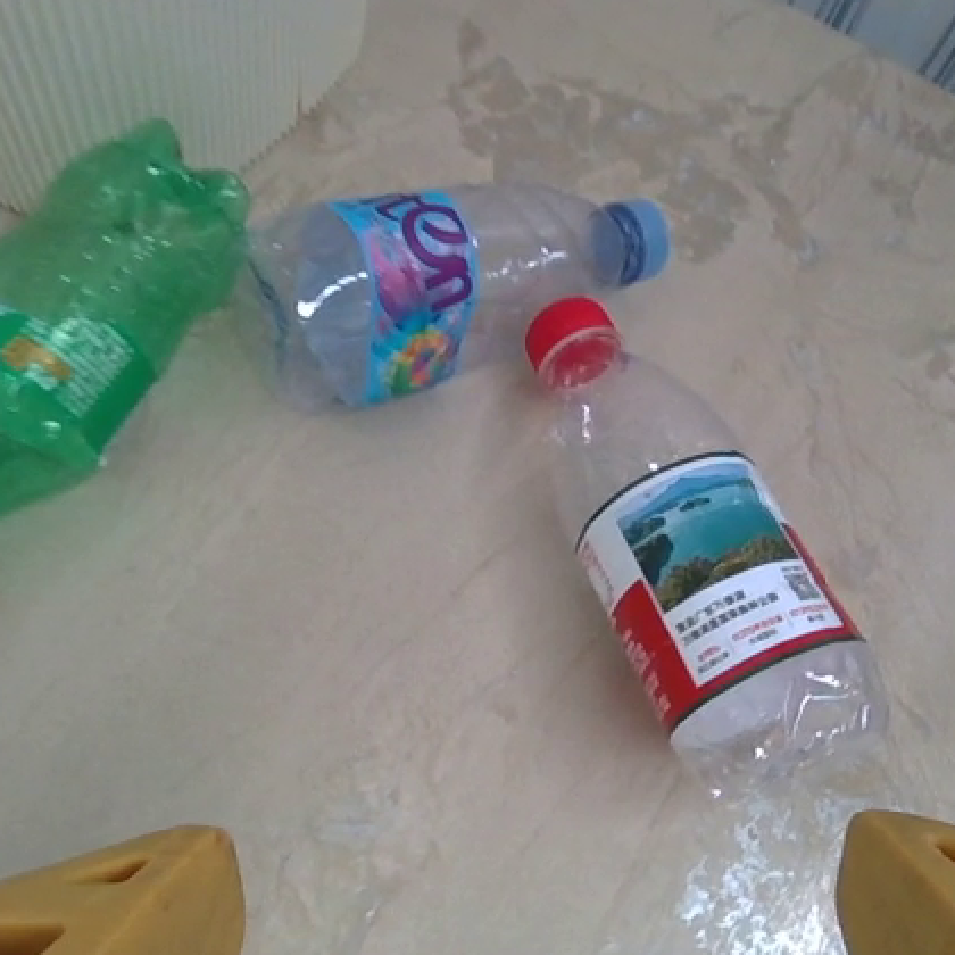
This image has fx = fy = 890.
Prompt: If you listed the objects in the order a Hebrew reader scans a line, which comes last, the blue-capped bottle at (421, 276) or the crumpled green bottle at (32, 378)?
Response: the crumpled green bottle

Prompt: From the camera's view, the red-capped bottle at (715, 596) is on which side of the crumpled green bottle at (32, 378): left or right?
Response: right

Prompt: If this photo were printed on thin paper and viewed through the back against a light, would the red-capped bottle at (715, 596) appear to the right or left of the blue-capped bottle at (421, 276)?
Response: left

